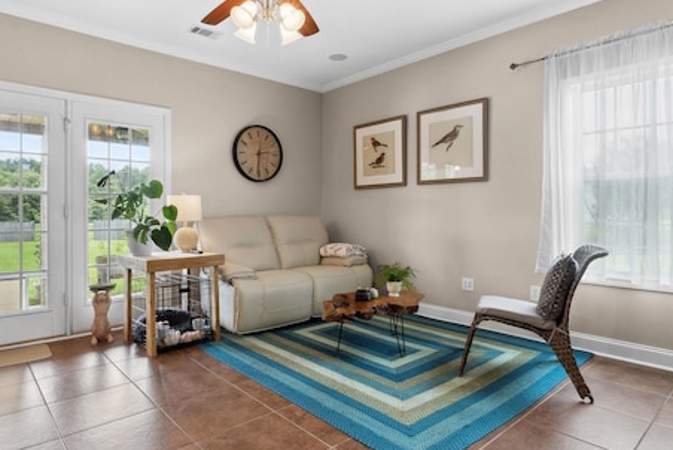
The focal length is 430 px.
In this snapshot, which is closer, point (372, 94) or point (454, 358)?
point (454, 358)

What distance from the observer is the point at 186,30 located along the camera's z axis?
3.72 meters

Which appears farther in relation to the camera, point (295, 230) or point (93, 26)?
point (295, 230)

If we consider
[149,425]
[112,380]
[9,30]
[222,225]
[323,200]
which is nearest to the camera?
[149,425]

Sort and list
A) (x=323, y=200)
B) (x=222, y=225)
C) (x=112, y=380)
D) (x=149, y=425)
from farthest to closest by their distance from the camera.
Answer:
(x=323, y=200) > (x=222, y=225) > (x=112, y=380) > (x=149, y=425)

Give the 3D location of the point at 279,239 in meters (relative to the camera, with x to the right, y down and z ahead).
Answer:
(-0.63, 0.15, 4.59)

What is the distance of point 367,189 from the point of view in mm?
4963

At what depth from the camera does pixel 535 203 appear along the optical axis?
359 centimetres

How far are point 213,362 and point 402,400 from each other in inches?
54.3

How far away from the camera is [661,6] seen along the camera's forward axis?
292 cm

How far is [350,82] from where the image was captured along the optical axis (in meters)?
5.10

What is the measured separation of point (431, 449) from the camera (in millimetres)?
1969

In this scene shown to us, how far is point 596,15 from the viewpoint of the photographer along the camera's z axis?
321 cm

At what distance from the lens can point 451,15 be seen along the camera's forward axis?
3.56 metres

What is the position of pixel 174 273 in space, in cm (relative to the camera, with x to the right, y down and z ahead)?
(-156, 46, 406)

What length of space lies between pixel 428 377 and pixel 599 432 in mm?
927

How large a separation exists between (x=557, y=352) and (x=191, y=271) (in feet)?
10.4

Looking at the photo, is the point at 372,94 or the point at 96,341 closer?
the point at 96,341

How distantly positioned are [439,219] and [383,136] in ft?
3.79

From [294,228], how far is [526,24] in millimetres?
2916

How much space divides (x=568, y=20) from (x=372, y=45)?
1656 mm

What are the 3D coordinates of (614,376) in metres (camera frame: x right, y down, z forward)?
(1.78, 0.97, 2.86)

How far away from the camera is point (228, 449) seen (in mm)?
1952
